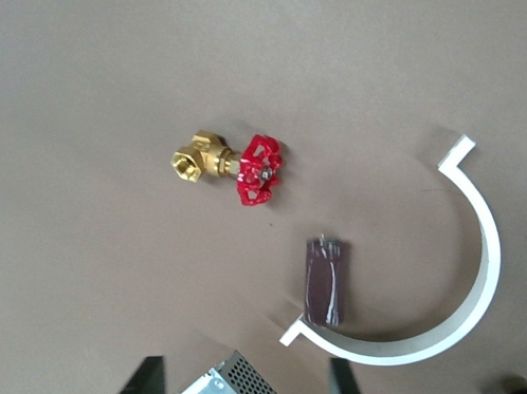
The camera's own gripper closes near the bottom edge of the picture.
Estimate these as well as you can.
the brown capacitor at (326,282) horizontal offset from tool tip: right 0.051 meters
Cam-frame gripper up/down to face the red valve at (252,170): up
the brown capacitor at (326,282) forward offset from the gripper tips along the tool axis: 0.141 meters
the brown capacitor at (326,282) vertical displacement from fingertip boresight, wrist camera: up 0.015 meters
